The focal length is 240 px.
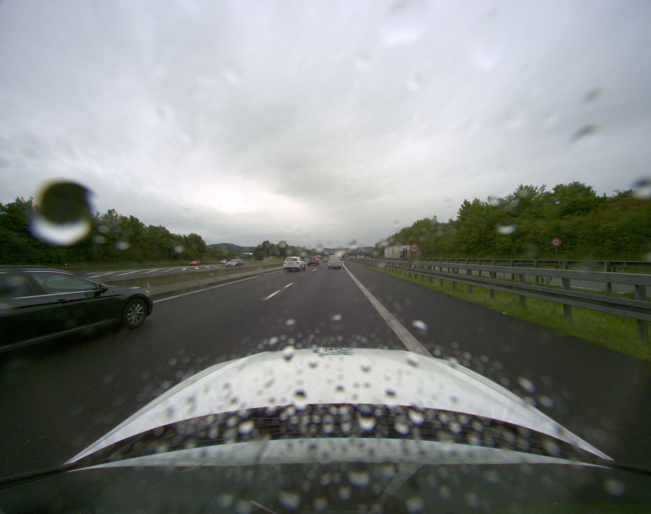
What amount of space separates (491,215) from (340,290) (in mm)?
35069

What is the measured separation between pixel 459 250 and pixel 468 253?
129 inches

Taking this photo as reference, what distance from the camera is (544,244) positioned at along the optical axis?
26.5 metres

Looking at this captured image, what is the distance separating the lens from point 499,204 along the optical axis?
118ft

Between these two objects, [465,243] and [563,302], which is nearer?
[563,302]

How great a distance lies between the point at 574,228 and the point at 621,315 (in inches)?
1042

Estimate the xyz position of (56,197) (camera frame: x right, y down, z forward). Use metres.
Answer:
(-44.96, -9.39, 40.07)

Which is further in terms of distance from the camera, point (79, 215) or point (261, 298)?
point (79, 215)

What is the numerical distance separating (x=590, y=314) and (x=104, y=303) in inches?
464

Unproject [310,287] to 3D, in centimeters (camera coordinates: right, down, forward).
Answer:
(-103, 160, 1246)

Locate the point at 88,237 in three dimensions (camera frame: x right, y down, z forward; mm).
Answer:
(-40964, -2982, 41270)

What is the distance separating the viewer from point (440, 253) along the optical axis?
175 ft

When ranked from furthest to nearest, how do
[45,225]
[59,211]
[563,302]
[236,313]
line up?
[59,211], [45,225], [236,313], [563,302]

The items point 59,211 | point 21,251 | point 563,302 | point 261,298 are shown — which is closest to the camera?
point 563,302

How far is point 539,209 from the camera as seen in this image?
3128cm

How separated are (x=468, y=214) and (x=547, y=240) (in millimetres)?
25463

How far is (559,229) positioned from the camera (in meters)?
24.4

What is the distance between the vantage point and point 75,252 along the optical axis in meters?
40.5

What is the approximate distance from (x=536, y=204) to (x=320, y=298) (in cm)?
3724

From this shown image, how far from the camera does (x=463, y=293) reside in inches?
395

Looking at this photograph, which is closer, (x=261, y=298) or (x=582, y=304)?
(x=582, y=304)

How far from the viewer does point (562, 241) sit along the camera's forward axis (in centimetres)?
2419

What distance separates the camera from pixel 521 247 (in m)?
29.2
